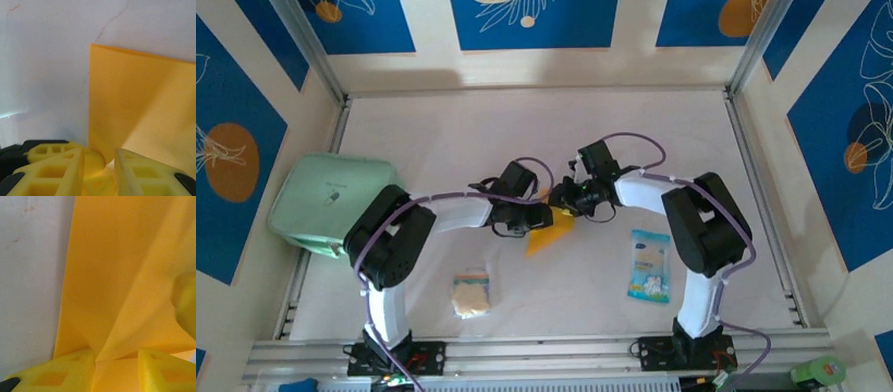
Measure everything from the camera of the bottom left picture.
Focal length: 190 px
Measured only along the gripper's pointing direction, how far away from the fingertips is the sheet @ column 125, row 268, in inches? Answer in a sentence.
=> The axial distance from the jaws to the sheet @ column 125, row 268 is 0.8 inches.
